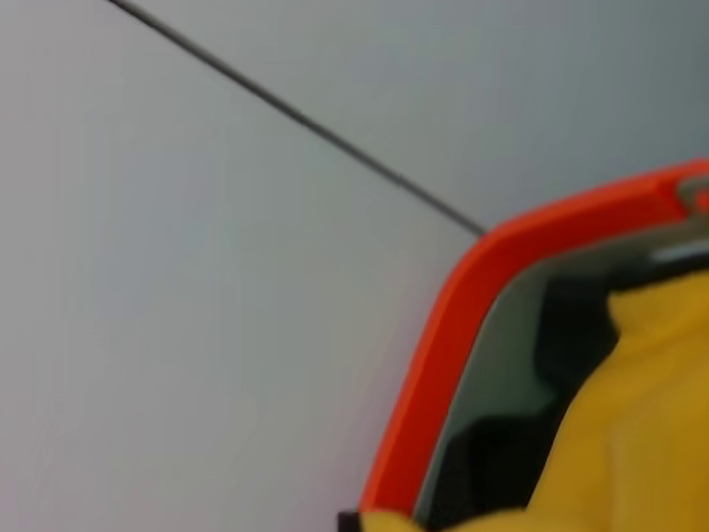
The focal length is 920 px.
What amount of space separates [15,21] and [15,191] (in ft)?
0.223

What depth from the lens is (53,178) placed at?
37.3cm

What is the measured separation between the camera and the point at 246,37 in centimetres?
41.8

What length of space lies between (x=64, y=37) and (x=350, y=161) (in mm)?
133

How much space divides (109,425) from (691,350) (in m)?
0.232

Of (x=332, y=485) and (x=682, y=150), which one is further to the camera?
(x=682, y=150)

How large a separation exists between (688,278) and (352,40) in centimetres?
18.9

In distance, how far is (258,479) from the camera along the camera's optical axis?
39.7cm

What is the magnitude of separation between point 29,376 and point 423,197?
19.8 centimetres

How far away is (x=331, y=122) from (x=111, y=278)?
0.126 m

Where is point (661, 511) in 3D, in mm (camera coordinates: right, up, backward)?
(95, -76, -281)

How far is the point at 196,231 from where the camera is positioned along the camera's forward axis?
39.7cm

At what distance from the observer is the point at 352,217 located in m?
0.433

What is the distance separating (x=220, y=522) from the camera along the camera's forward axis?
0.387 metres

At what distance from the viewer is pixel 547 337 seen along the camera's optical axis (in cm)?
43.1

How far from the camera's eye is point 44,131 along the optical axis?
14.71 inches

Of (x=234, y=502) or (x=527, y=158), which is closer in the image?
(x=234, y=502)

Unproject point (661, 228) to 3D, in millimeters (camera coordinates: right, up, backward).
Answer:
(124, 15, -370)

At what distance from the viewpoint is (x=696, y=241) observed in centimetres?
37.1

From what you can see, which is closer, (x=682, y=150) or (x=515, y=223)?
(x=515, y=223)

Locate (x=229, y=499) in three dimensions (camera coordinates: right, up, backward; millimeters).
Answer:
(-53, -99, -390)
